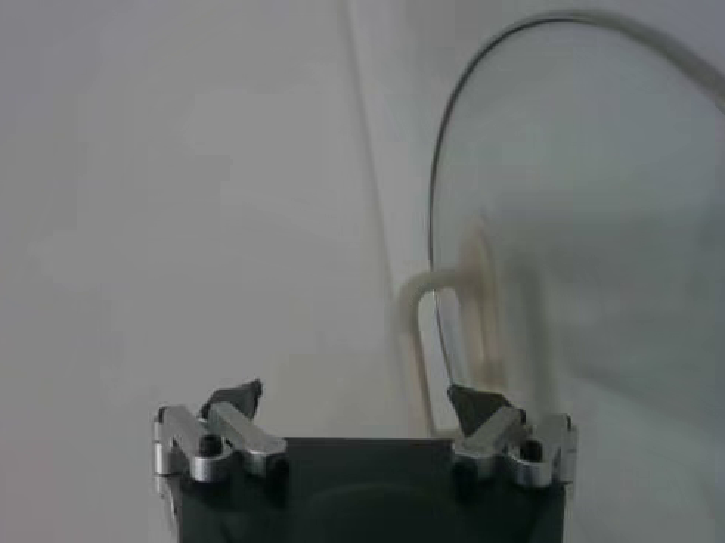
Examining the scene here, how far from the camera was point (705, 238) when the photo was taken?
0.475 ft

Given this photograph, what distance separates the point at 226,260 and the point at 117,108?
18.8 centimetres

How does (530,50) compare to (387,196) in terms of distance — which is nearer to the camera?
(530,50)

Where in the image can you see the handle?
[424,346]

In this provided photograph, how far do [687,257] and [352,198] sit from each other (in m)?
0.403

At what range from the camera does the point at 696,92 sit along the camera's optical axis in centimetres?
13.8

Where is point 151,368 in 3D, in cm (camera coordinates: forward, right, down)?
(52.3, -23.3, 10.7)

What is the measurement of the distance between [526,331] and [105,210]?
432mm

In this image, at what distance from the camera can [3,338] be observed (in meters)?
0.489

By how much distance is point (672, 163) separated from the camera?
0.150 meters

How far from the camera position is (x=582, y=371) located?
216 mm

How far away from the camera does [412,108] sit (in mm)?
364

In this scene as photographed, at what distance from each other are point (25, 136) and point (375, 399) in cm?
46.5

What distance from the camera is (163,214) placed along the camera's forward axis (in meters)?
0.501

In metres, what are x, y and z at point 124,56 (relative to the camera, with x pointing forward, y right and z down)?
(0.470, -0.237, -0.214)

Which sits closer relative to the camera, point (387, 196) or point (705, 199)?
point (705, 199)

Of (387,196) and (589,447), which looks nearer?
(589,447)

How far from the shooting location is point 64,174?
1.565 ft
